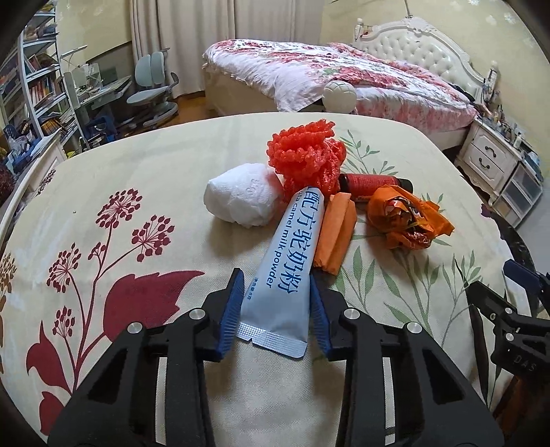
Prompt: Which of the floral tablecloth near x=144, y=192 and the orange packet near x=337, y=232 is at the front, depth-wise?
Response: In the comparison between the floral tablecloth near x=144, y=192 and the orange packet near x=337, y=232, the closer to the camera is the orange packet.

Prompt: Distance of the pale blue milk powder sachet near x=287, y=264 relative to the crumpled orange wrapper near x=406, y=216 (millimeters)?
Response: The distance of the crumpled orange wrapper near x=406, y=216 from the pale blue milk powder sachet near x=287, y=264 is about 80mm.

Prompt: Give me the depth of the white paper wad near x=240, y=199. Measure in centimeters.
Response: From the viewpoint of this photo, the white paper wad near x=240, y=199 is 12.3cm away.

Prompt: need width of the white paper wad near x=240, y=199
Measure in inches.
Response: A gripper closing on the white paper wad near x=240, y=199 needs an opening of about 1.9in.

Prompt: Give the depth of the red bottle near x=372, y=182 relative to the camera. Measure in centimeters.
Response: The distance between the lens and the red bottle near x=372, y=182 is 15.5cm.

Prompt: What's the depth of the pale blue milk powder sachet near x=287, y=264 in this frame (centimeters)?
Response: The depth of the pale blue milk powder sachet near x=287, y=264 is 11.0cm.

